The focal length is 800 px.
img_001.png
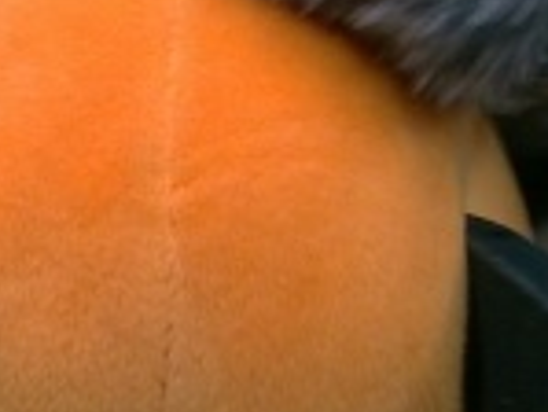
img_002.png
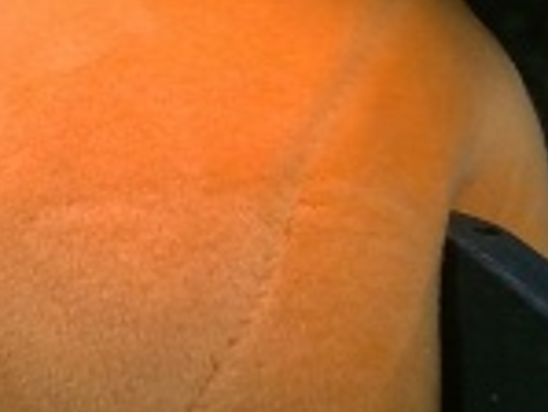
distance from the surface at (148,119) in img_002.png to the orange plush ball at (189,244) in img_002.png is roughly 1.3 cm
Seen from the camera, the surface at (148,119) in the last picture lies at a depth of 8.0 cm.
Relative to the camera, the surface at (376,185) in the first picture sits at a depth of 8.4 cm.
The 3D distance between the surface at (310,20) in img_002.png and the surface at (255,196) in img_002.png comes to 2.1 cm.
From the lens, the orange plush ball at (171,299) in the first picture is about 7.5 cm away.
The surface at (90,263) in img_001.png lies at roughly 7.5 cm from the camera.
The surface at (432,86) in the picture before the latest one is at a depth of 8.8 cm.
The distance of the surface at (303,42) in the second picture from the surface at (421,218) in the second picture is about 2.2 cm.
